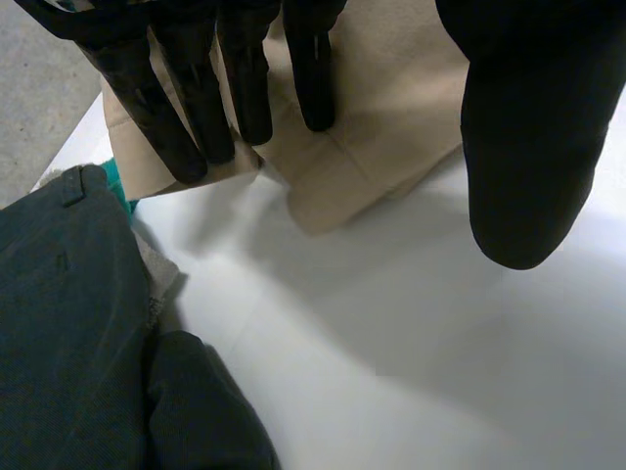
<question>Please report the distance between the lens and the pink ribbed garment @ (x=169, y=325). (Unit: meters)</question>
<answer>not in frame</answer>
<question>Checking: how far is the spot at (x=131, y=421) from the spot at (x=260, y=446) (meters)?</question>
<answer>0.043 m</answer>
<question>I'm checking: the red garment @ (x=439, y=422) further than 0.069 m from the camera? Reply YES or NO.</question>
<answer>not visible</answer>
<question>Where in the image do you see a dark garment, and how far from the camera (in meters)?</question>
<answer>(x=68, y=324), 0.171 m</answer>
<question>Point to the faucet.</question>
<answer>can't see any faucet</answer>
